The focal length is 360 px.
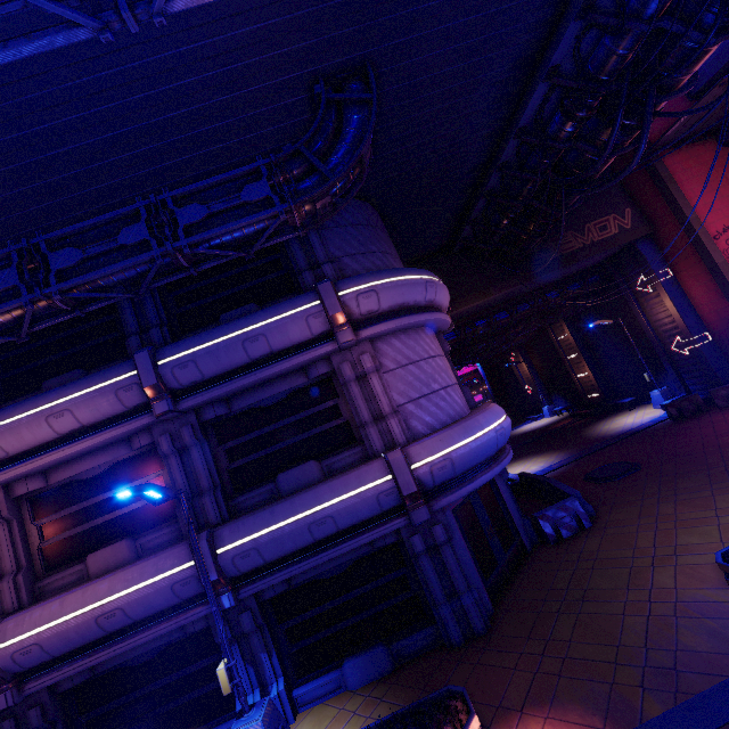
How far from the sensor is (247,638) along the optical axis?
8.76 m

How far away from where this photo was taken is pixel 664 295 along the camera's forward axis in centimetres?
1947

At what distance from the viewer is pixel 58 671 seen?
803 cm

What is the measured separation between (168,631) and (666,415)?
931 inches

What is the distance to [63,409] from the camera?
8.76m

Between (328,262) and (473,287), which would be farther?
(473,287)

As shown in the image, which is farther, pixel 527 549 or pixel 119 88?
pixel 527 549

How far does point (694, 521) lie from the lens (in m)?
9.54

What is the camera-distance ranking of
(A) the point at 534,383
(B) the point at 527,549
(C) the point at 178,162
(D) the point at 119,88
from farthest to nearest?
(A) the point at 534,383 > (B) the point at 527,549 > (C) the point at 178,162 > (D) the point at 119,88

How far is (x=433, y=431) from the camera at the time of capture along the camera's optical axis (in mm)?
10023

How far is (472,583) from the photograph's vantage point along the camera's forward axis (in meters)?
9.06

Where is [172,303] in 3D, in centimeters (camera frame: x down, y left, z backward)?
(-176, 555, -1054)

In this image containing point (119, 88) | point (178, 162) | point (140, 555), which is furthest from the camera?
point (140, 555)

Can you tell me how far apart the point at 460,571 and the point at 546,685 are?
267 centimetres

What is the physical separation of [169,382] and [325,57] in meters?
8.01

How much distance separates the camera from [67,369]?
1025 cm

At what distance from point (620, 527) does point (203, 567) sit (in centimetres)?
1136

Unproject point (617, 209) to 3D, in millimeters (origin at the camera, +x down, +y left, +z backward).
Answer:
(-8545, -13928, -20031)

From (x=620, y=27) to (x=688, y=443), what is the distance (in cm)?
1450

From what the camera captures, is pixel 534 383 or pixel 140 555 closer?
pixel 140 555

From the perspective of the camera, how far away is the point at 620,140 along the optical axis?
37.0 feet

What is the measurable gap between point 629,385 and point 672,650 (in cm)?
2347

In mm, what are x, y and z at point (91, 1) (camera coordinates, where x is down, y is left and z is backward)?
(-3602, 2709, -3619)
